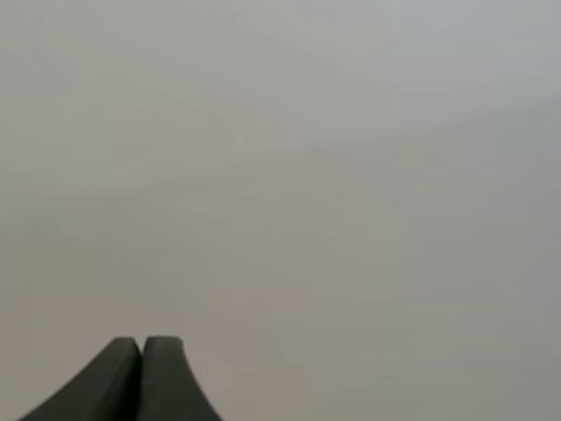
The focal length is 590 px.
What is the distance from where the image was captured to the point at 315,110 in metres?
0.374

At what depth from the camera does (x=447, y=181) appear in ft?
1.271

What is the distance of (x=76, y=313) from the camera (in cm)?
39.9

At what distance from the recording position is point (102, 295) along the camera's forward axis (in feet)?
1.300

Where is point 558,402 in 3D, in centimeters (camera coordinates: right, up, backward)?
(18.7, -13.0, -42.2)

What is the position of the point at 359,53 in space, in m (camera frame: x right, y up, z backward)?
(0.048, 0.097, -0.369)

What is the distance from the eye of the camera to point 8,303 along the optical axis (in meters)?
0.398

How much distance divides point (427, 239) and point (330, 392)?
0.410 feet

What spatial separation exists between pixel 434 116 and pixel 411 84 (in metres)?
0.025

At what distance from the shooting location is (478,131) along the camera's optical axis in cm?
38.2

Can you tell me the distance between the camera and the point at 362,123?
0.377m

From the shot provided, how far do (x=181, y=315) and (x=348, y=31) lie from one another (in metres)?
0.215

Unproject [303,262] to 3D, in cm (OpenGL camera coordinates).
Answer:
(1.4, -3.4, -39.5)

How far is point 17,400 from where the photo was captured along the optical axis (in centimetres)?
41.5

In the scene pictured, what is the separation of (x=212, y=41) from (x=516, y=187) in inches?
8.37

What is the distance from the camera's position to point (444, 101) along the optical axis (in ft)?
1.236

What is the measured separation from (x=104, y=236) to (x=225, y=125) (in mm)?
111

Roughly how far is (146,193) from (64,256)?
0.073 metres

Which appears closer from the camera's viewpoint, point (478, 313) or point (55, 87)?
point (55, 87)
